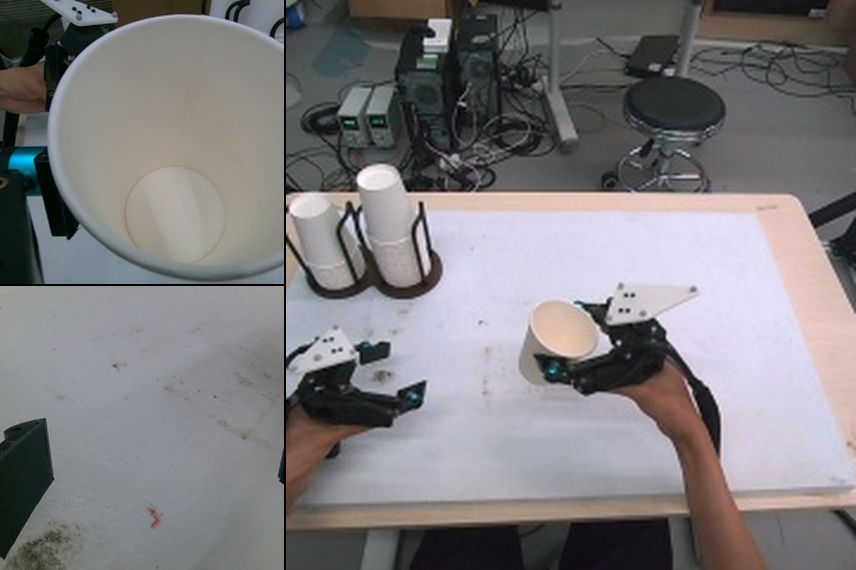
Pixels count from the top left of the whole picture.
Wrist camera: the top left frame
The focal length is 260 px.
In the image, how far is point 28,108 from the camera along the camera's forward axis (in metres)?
0.361

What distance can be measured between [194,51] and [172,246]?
79 millimetres

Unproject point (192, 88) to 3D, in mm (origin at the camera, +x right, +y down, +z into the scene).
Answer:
(18, -19, 91)

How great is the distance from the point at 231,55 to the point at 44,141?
1.080 ft

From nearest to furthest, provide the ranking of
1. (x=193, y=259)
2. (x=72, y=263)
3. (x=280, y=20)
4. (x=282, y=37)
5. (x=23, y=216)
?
(x=23, y=216)
(x=193, y=259)
(x=72, y=263)
(x=280, y=20)
(x=282, y=37)

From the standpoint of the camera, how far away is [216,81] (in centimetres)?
8.7

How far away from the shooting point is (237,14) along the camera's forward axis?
0.349 metres

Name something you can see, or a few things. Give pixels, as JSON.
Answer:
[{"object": "cup", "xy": [195, 147]}]

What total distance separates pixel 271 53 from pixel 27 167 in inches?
3.13

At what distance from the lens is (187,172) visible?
0.418 feet

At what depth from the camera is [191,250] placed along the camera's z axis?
0.106 metres

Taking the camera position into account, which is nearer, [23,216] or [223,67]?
[23,216]

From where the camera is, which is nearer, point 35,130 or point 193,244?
point 193,244

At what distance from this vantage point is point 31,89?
326 millimetres

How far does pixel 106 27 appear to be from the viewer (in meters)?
0.295

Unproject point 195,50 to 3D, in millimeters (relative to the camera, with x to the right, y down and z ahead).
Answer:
(18, -30, 83)

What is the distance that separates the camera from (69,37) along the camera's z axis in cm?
28.0

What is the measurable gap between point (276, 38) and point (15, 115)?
0.397m
